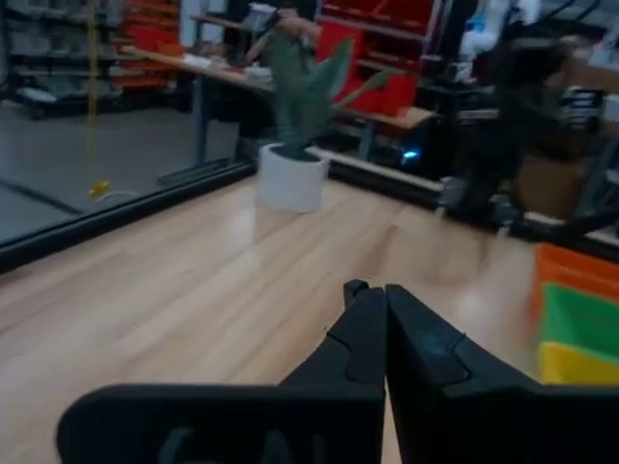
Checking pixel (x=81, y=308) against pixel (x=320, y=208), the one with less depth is pixel (x=81, y=308).
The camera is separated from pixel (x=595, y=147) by 1.7 meters.
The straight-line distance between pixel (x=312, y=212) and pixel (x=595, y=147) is 1.6 meters.
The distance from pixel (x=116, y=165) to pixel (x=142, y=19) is 1.8 meters.
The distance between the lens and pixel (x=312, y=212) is 0.6 meters.
